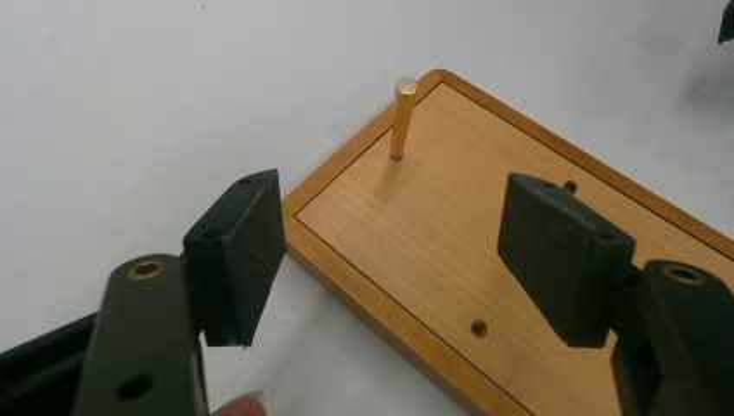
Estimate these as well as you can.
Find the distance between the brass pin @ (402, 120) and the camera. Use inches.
Approximately 5.7 inches
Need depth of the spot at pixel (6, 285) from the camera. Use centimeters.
Approximately 14.3 centimeters
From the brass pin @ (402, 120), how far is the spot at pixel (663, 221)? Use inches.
Approximately 4.6 inches
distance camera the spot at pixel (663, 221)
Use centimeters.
Approximately 15.6 centimeters
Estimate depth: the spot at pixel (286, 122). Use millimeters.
Approximately 194 millimeters
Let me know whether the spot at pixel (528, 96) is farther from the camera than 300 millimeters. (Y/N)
N
